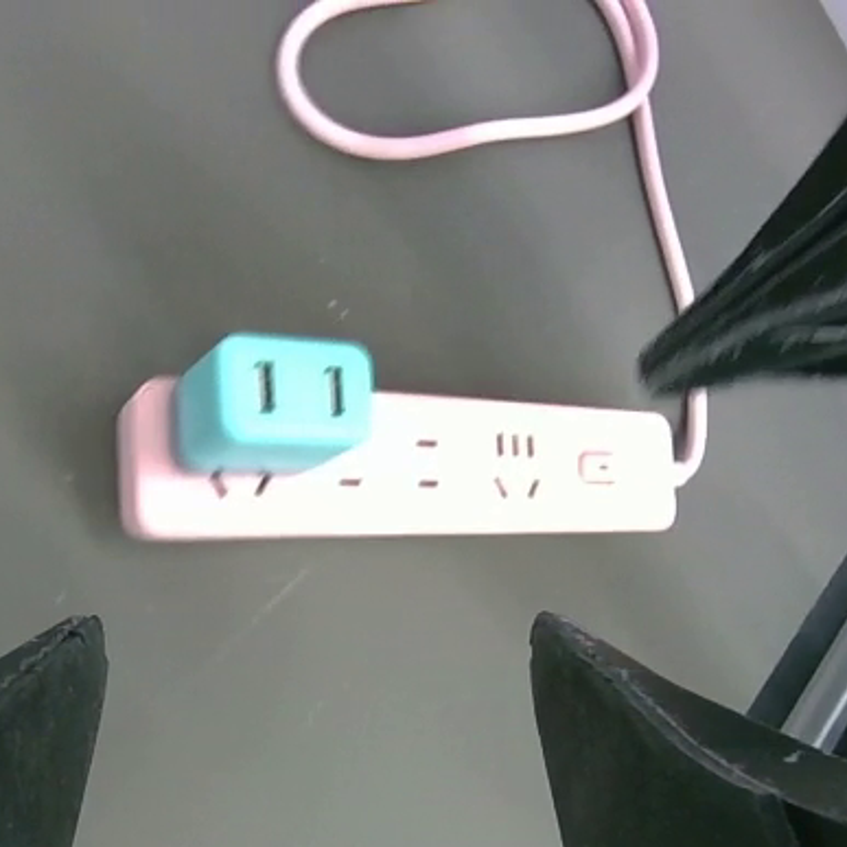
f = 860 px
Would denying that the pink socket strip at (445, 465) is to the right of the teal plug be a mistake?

Yes.

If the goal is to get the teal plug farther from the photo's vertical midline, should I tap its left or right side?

Right.

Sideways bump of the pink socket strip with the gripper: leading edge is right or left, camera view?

Right.

